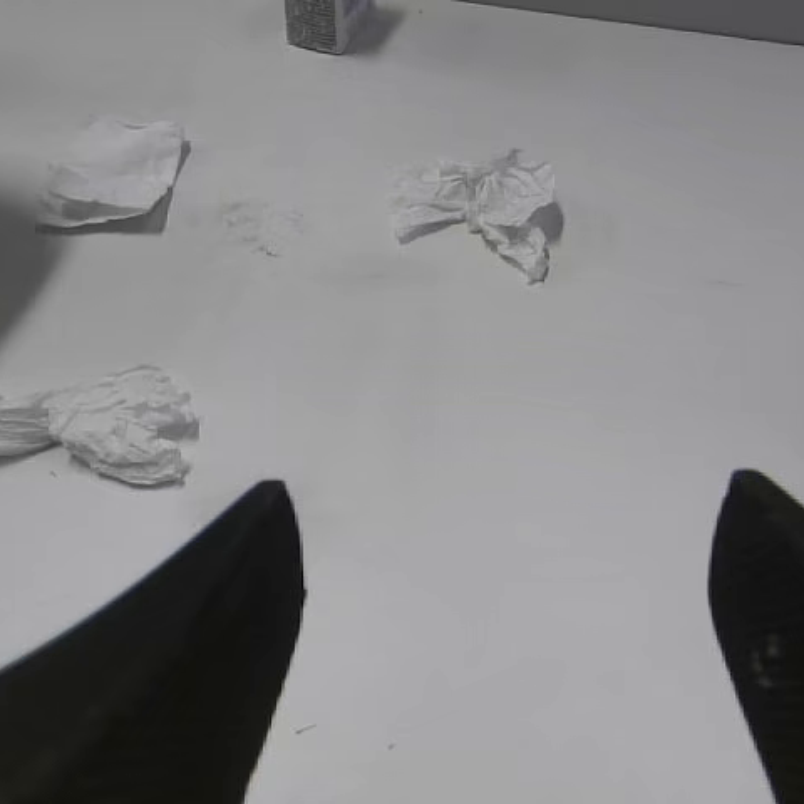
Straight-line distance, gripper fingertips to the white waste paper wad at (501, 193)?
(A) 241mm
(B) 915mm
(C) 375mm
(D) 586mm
C
